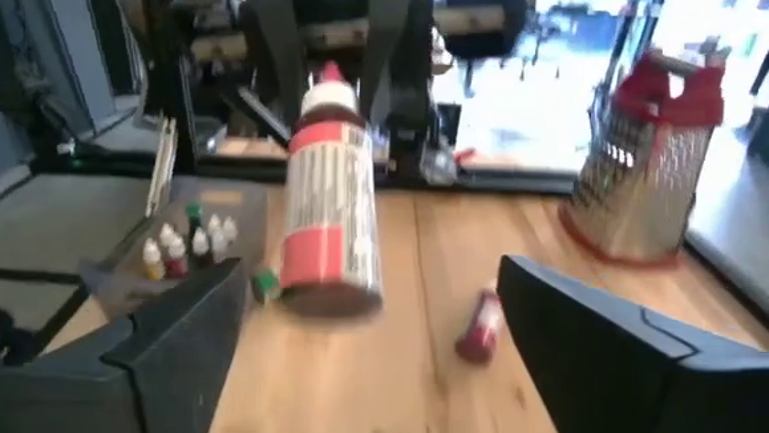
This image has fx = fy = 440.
The bottle at pixel (332,195) — how far ahead of the fingertips along the approach axis? Round it. Write numbers in words.
Answer:
four centimetres
